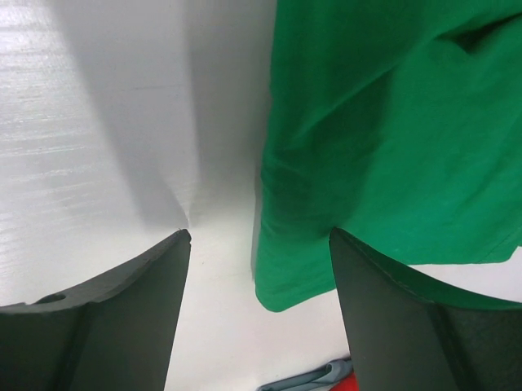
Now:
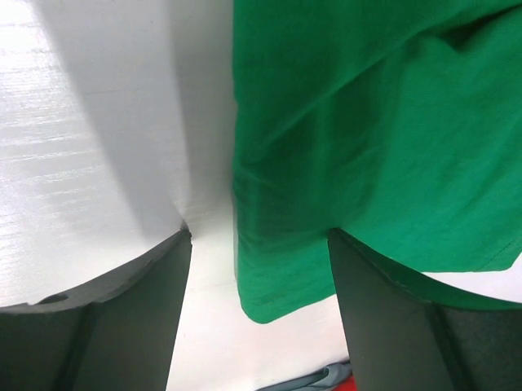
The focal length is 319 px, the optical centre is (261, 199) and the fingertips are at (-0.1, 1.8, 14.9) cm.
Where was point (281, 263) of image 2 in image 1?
[300, 253]
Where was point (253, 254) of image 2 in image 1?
[274, 243]
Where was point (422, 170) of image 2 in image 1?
[432, 163]
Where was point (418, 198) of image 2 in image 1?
[427, 188]
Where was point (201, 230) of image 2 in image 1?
[206, 223]
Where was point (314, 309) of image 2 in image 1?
[325, 299]
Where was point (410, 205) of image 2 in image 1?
[419, 195]
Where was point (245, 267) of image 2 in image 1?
[265, 256]
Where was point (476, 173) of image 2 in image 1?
[479, 166]
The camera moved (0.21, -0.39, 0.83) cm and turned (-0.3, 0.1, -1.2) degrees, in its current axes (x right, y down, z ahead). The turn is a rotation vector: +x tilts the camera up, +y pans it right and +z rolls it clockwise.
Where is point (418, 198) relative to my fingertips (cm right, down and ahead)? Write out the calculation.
Same point in image 1: (427, 188)
Lens distortion: small
With the camera's turn undone = (427, 188) rotated by (0.3, -0.1, 1.2) degrees = (427, 190)
Disparity in x = 427 - 418 = 9 px, too small to triangulate
Depth by eye: about 14.7 cm
Right of the camera = (x - centre x) * depth / focal length = (418 - 261) * 14.7 / 319 = 7.2 cm
Down from the camera = (y - centre y) * depth / focal length = (198 - 199) * 14.7 / 319 = 0.0 cm
From the fingertips = (right, down, depth) - fingertips = (7.2, 0.0, 14.7) - (-0.1, 1.8, 14.9) = (7.3, -1.8, -0.2) cm
Between the fingers? no
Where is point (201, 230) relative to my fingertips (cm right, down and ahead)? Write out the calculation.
Same point in image 1: (206, 223)
Lens distortion: small
With the camera's turn undone = (206, 223) rotated by (0.3, -0.1, 1.2) degrees = (205, 220)
Disparity in y = 220 - 230 = -10 px
Pixels from centre = 220 - 199 = 21 px
Depth = (focal length * move down - pixels from centre * move ahead) / disparity = (319 * (-0.39) - 21 * 0.83) / (-10) = (-124.41 - 17.43) / (-10) = -141.84 / (-10) = 14.2 cm
Right of the camera = (x - centre x) * depth / focal length = (201 - 261) * 14.2 / 319 = -2.7 cm
Down from the camera = (y - centre y) * depth / focal length = (230 - 199) * 14.2 / 319 = 1.4 cm
From the fingertips = (right, down, depth) - fingertips = (-2.7, 1.4, 14.2) - (-0.1, 1.8, 14.9) = (-2.6, -0.4, -0.7) cm
Between the fingers? maybe
